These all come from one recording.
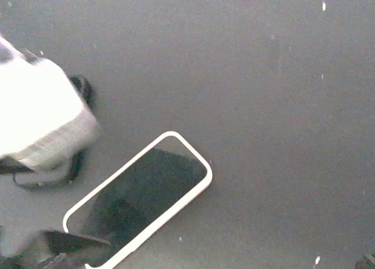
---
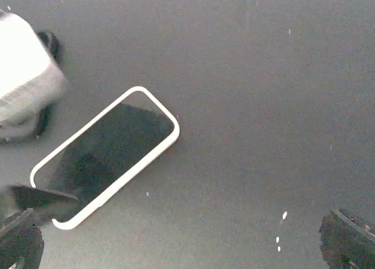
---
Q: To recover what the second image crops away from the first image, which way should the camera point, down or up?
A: Up.
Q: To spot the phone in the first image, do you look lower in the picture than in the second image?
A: Yes.
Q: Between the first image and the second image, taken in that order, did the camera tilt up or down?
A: Down.
